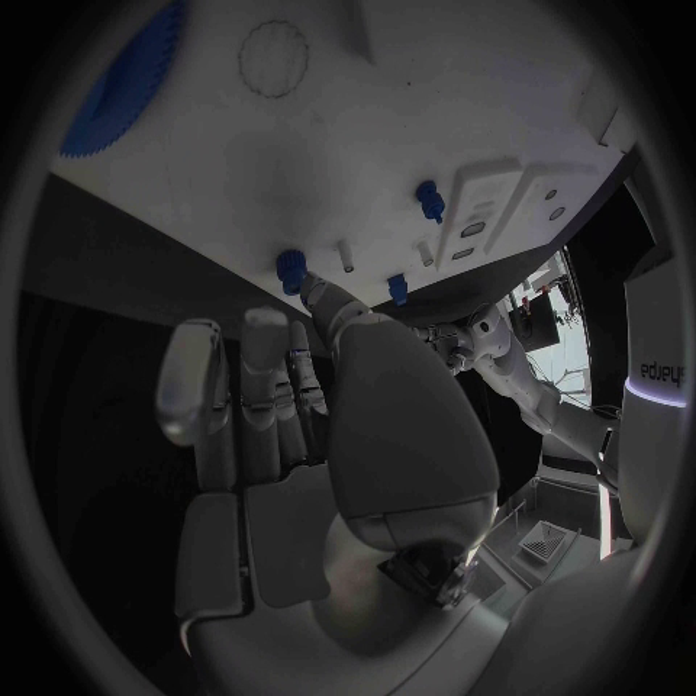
From where the picture was taken, the small blue peg at pixel [290, 264] is about 0.12 metres away.
The small blue peg at pixel [290, 264] and point [244, 209] are 0.04 metres apart.
Looking through the camera, point [244, 209] is about 0.09 metres away.
Point [321, 163] has a depth from the camera of 0.08 metres.
The distance between the camera and point [264, 173] comes out to 0.07 metres.
The range from the camera to point [463, 224] is 0.13 metres.
From where the picture was taken, point [347, 164] is about 0.08 metres away.
As far as I can tell, point [441, 258] is 0.17 metres from the camera.
